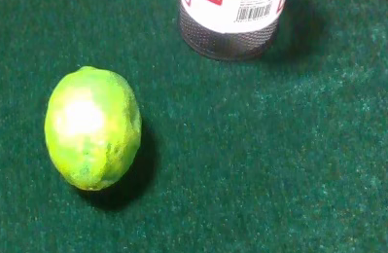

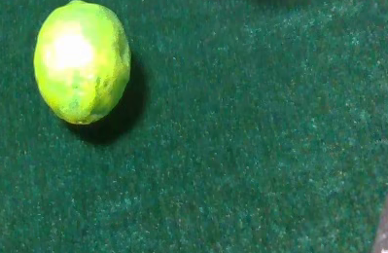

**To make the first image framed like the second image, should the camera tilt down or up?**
down

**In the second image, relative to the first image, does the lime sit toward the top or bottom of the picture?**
top

